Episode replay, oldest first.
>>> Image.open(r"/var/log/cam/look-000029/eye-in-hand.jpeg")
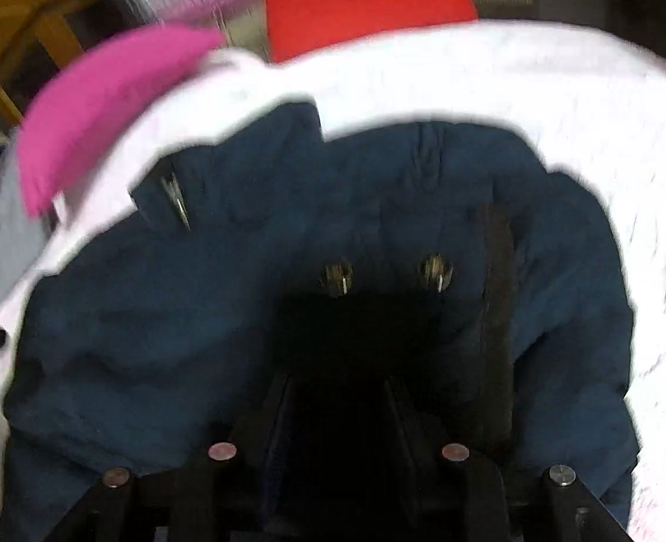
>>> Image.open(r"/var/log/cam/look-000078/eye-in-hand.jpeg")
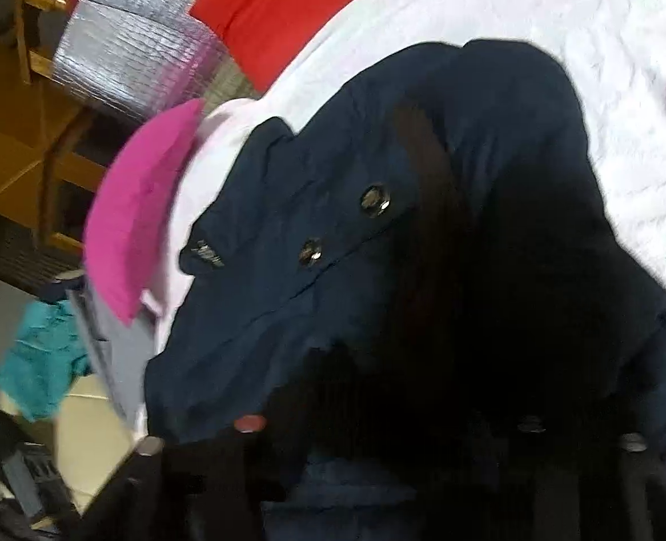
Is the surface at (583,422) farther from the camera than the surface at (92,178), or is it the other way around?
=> the surface at (92,178)
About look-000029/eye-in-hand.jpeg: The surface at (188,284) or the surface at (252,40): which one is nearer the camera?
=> the surface at (188,284)
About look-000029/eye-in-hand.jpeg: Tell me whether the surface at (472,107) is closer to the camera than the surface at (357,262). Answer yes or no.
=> no
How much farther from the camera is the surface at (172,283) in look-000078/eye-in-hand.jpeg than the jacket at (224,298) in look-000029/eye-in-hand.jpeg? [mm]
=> 466 mm
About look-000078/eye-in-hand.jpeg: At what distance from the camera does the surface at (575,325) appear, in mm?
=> 87 mm
